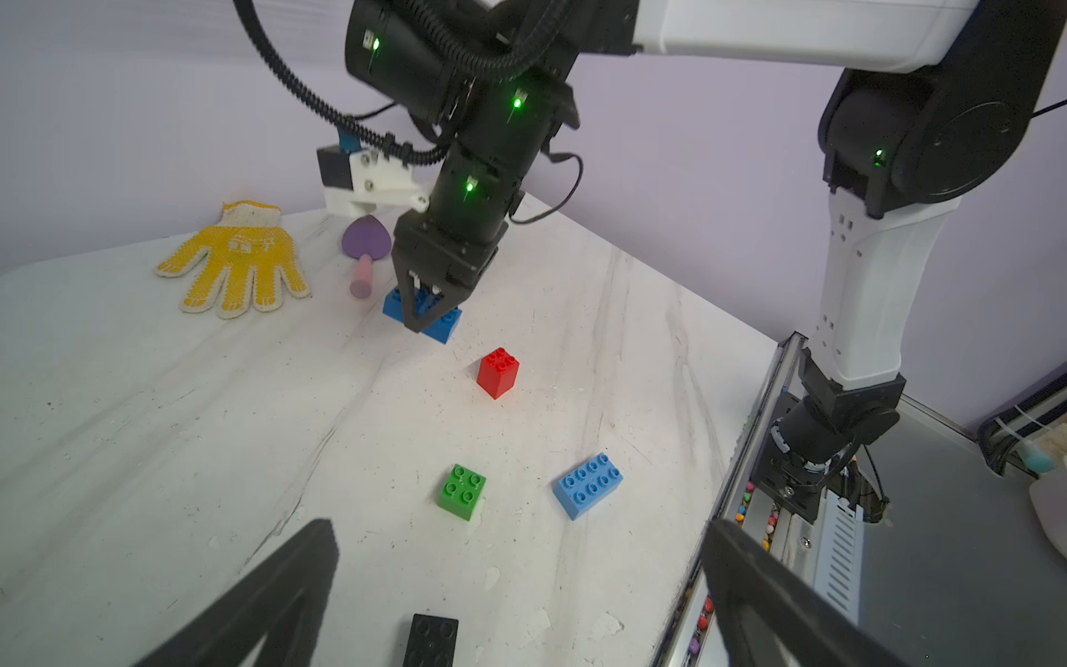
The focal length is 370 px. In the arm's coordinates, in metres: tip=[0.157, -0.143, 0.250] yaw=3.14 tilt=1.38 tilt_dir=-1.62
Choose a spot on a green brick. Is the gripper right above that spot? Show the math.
Green brick: at (461, 492)
Where the gripper would land: below the image
Error right in the image: about -0.008 m
Error up in the image: about 0.132 m
Image right, in the arm's axes = (cos(yaw), sin(yaw)) = (cos(3.14), sin(3.14)) = (-1.000, 0.002)
Image up, in the arm's axes = (-sin(yaw), cos(yaw)) = (-0.002, -1.000)
Move = error right * image right + error up * image up = -0.008 * (-1.000, 0.002) + 0.132 * (-0.002, -1.000) = (0.008, -0.132) m
Goal = tip + move = (0.157, -0.143) + (0.008, -0.132) = (0.165, -0.275) m
Length of the move = sqrt(0.008^2 + (-0.132)^2) = 0.132 m
Lined up (within 0.02 m)? 0.132 >= 0.02, so no
